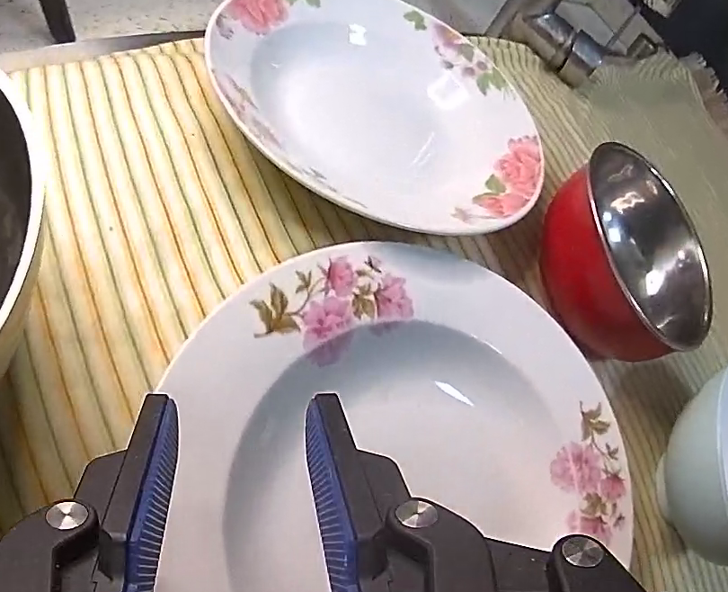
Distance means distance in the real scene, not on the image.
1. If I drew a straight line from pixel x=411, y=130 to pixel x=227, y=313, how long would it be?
~6.6 inches
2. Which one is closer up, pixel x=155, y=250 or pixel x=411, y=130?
Pixel x=155, y=250
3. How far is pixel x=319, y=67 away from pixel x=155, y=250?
~5.7 inches
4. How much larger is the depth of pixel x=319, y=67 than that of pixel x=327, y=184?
~2.0 inches
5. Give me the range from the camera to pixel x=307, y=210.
~9.3 inches
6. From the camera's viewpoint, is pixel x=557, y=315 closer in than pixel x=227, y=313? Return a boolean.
False
